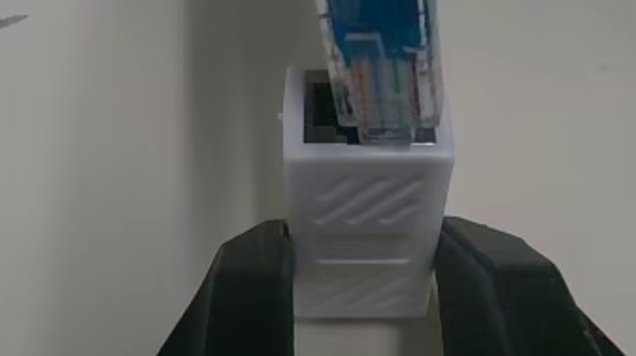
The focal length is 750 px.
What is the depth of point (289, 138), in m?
0.086
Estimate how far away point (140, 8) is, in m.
0.137
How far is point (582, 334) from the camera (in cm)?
6.9
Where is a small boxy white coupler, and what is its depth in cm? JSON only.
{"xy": [365, 202], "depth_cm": 8.9}
